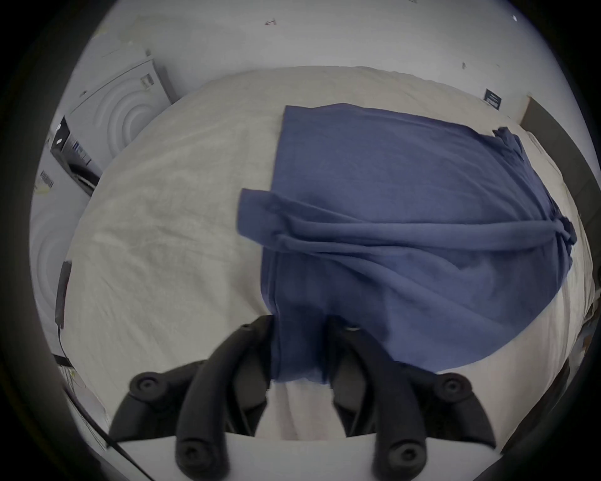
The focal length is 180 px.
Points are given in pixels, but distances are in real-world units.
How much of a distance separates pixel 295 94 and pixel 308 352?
0.410 metres

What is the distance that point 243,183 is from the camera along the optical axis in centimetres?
17.2

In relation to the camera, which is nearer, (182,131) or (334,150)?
(334,150)

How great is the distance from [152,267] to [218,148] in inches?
6.87

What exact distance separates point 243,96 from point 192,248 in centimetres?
38.4

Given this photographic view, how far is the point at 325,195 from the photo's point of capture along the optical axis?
0.188m

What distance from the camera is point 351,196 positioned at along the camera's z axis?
0.608 ft

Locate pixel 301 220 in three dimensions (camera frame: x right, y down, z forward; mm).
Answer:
(1, -20, 174)

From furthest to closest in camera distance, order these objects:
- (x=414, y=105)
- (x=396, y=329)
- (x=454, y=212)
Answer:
(x=414, y=105) → (x=454, y=212) → (x=396, y=329)

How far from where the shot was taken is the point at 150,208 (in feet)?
0.580

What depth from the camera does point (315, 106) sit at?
239 millimetres

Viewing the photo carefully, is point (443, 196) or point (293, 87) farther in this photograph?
point (293, 87)

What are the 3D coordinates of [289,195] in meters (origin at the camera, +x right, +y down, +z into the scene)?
(-0.013, -0.051, 0.192)

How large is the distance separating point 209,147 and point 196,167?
1.63 inches

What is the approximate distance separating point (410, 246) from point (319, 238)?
91 millimetres

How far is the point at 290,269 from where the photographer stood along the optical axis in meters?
0.158

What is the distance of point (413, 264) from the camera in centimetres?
14.6

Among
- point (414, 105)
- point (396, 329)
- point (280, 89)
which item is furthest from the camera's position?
point (280, 89)

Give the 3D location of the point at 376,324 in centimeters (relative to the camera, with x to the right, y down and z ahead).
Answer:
(6.5, 7.1, 13.4)

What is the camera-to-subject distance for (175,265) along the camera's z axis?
0.139m

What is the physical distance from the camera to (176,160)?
0.704 ft

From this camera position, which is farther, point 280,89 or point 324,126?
point 280,89

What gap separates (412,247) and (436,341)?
0.098 m
